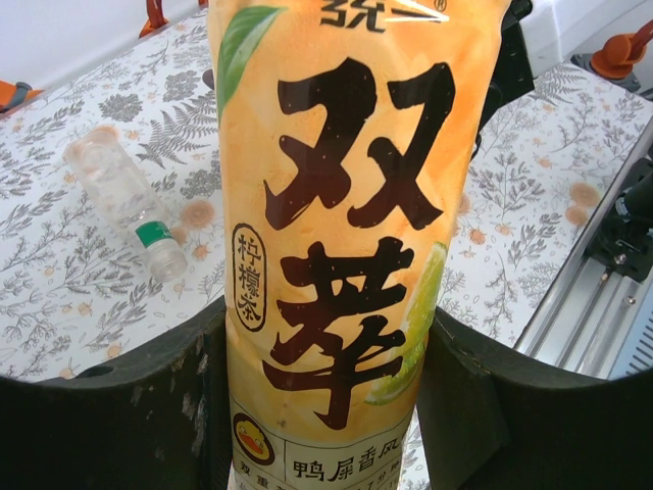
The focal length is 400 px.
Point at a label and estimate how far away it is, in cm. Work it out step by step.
Position in the image: (150, 232)
Endpoints: (139, 238), (166, 227)
Size in pixels = sqrt((166 - 139)^2 + (238 - 227)^2) = 29 px
Physical size: about 3.0 cm
Depth = focal length * physical size / size in pixels = 400 * 3.0 / 29 = 41.4 cm
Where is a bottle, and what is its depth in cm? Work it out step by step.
Position in the image: (120, 193)
Endpoints: (108, 221), (153, 189)
Size in pixels = sqrt((153 - 108)^2 + (221 - 189)^2) = 55 px
Physical size: about 6.6 cm
Depth = focal length * physical size / size in pixels = 400 * 6.6 / 55 = 48.0 cm
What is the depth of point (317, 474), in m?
0.095
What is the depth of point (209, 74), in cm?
61.3
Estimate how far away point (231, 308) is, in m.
0.096
